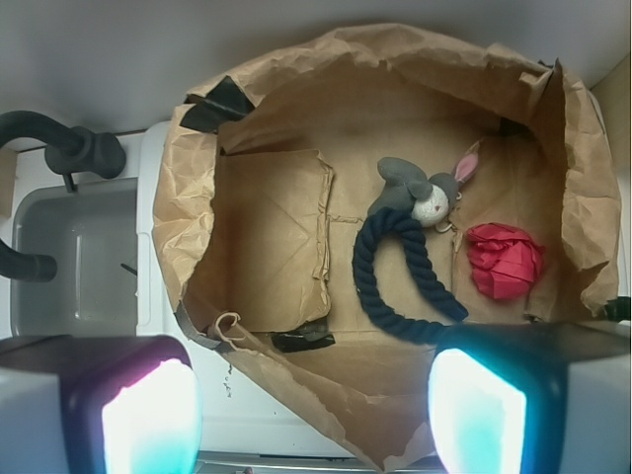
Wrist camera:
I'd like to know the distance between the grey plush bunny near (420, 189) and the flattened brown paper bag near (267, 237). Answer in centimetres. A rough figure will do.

Roughly 13 cm.

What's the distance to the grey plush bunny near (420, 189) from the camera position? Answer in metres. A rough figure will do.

That's 0.22 m.

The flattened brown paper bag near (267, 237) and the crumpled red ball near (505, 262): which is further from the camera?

The flattened brown paper bag is the more distant one.

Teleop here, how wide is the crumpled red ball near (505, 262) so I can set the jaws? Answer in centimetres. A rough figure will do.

Something like 5 cm.

